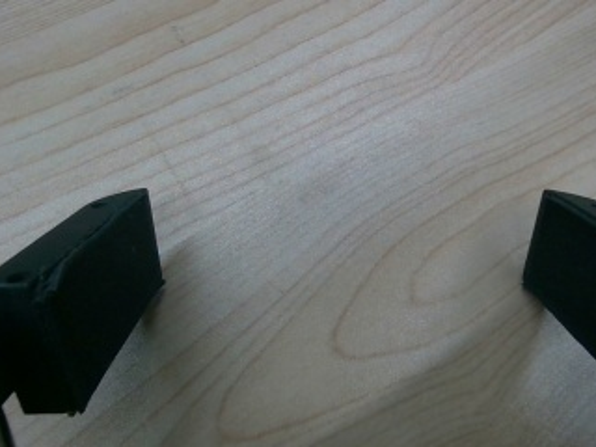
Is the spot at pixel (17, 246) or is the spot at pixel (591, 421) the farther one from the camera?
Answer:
spot at pixel (17, 246)
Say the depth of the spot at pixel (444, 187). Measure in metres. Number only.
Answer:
0.106
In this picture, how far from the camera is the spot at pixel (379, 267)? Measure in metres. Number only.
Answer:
0.099
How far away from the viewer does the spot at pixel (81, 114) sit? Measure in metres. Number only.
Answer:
0.119
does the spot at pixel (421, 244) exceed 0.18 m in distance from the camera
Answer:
no
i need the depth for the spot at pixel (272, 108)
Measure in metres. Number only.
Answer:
0.117
